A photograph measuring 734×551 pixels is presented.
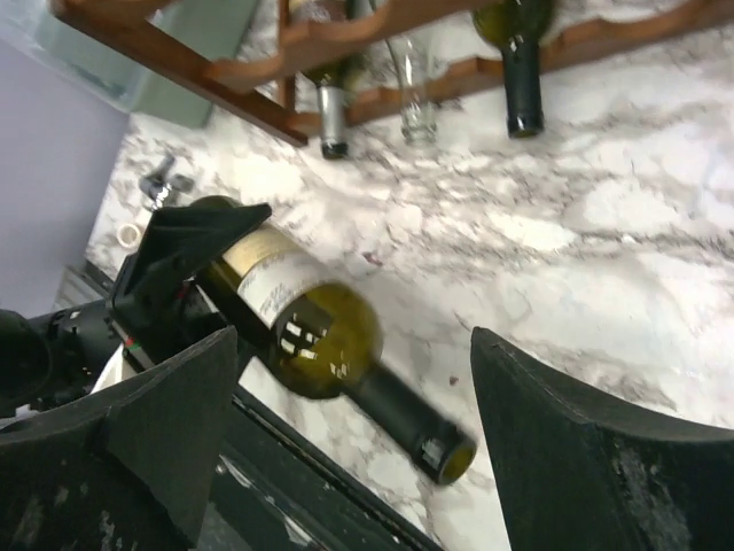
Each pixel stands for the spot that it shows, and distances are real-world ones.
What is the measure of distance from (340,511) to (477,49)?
1.568ft

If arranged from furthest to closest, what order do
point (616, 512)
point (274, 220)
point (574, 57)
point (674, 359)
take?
point (274, 220) > point (574, 57) > point (674, 359) > point (616, 512)

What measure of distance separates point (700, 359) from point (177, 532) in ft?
1.17

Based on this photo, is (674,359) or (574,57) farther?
(574,57)

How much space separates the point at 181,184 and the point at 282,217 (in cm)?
19.6

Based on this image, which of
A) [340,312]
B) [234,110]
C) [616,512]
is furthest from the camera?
[234,110]

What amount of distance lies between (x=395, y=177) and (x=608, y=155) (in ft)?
0.64

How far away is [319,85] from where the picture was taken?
18.16 inches

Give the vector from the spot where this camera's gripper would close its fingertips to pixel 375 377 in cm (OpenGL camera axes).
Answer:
(0.8, -3.0, -7.6)

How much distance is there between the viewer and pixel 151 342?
267mm

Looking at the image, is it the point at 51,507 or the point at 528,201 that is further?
the point at 528,201

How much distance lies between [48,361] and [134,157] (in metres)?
0.51

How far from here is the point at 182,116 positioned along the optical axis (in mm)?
584

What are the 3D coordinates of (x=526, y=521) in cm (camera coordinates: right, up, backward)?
(3.4, -5.3, -9.8)

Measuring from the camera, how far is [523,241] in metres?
0.39

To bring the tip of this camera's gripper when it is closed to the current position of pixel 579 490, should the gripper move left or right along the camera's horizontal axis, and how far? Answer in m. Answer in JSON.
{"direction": "right", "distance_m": 0.040}

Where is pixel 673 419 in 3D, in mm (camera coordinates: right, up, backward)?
(52, -24, -76)

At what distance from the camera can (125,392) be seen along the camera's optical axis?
0.09 metres

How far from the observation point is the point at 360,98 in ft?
1.46

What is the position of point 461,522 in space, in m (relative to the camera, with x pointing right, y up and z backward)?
(0.081, -0.217, -0.396)

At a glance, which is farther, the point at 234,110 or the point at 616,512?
the point at 234,110

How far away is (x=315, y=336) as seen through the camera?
0.24 meters

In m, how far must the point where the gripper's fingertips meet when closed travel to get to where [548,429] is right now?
0.08

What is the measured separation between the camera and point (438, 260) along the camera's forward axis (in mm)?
430

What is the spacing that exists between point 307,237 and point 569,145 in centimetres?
28.2

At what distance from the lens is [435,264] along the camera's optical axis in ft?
1.41

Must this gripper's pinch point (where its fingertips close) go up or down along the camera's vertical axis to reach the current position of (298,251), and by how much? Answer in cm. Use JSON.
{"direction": "up", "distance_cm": 3.6}
